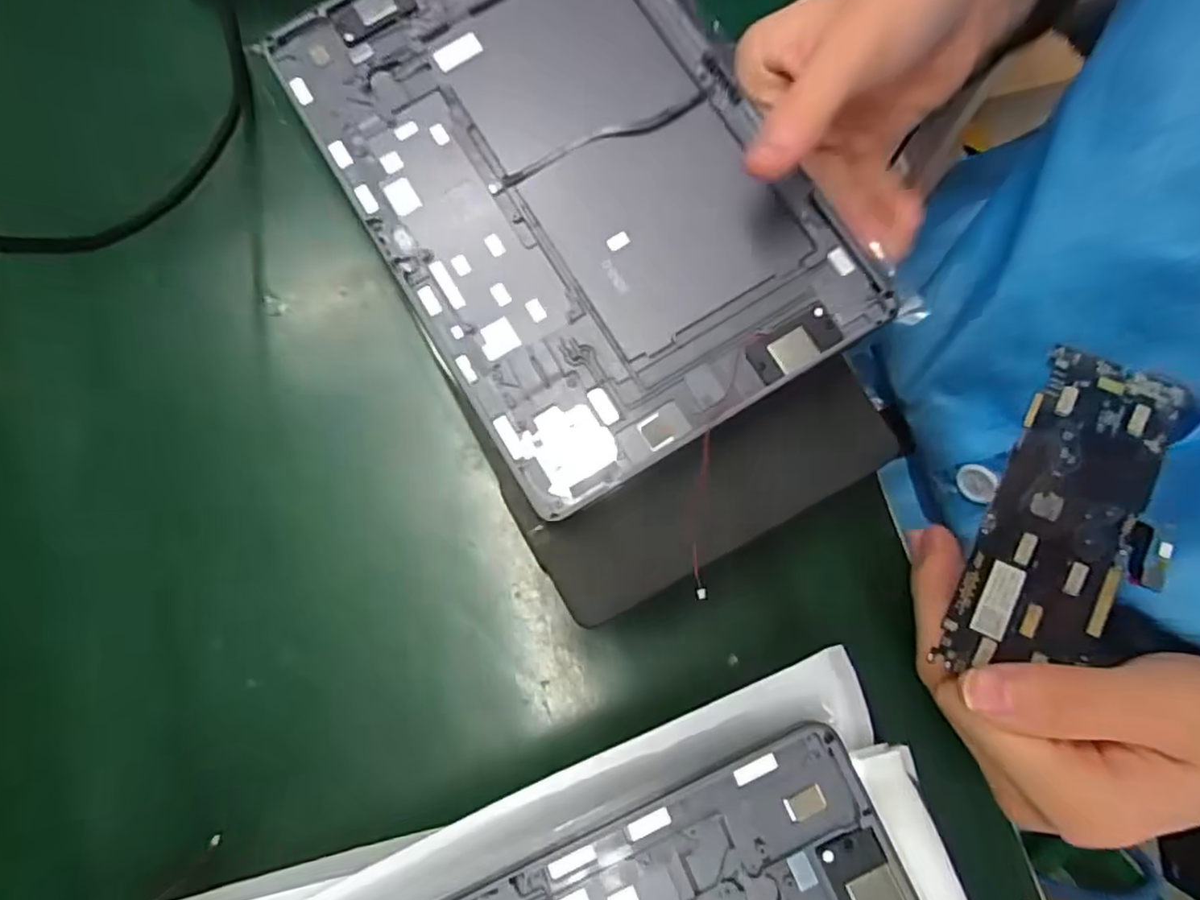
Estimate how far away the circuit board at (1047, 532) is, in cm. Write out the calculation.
Edge pixels: (1087, 353), (959, 674)
Real size ≈ 11.7 cm
Size in the image = sqrt((1087 - 959)^2 + (674 - 353)^2) = 346 px
Focal length ≈ 640 px
Depth = focal length * real size / size in the image = 640 * 11.7 / 346 = 21.6 cm
